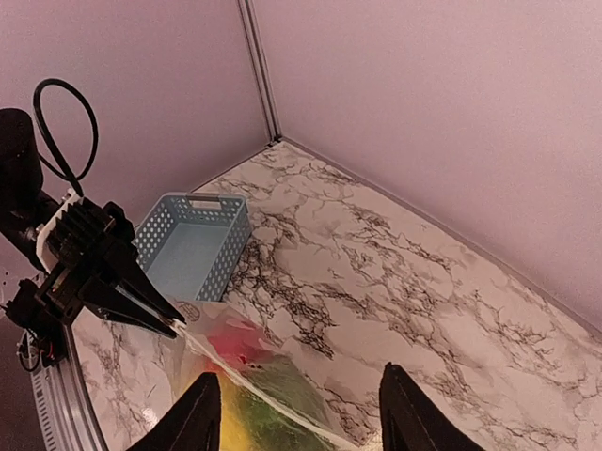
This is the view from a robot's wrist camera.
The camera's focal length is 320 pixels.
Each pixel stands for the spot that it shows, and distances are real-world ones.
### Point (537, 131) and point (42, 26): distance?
90.0 cm

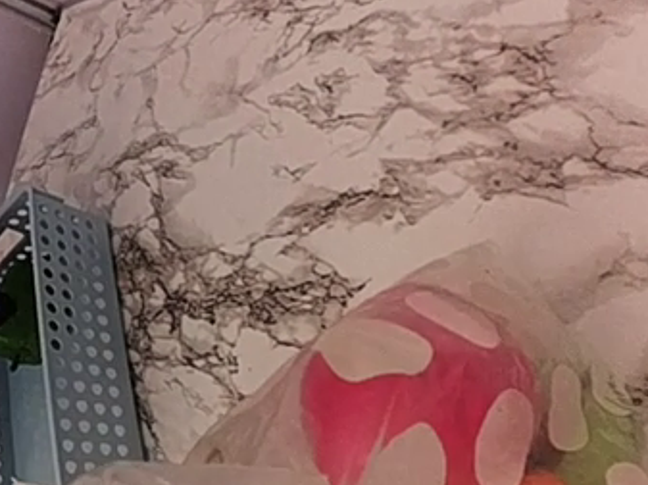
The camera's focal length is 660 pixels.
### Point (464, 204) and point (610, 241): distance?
8.3 cm

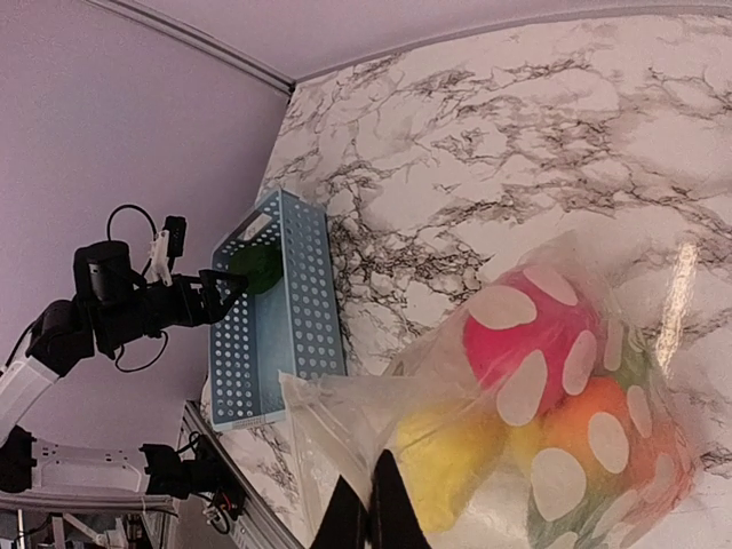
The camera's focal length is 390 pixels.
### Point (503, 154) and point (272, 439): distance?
48.1 cm

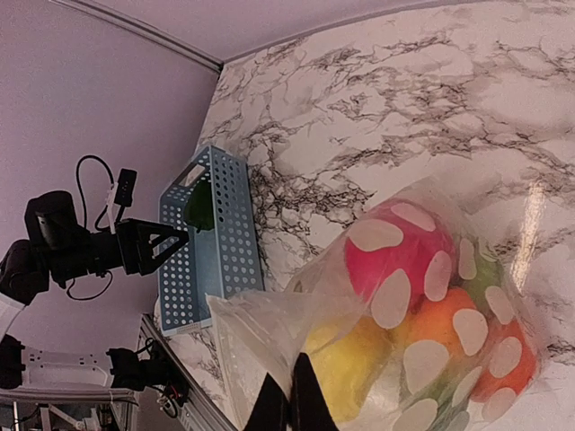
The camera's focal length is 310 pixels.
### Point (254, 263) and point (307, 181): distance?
14.4 cm

